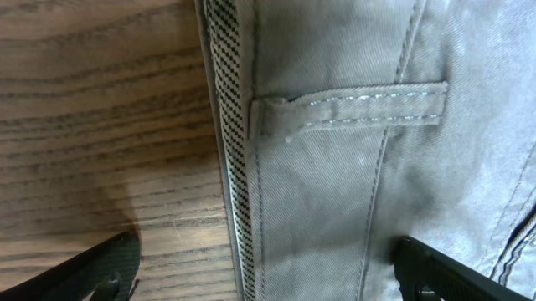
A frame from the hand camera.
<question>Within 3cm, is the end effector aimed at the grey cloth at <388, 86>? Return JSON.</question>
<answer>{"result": false}</answer>
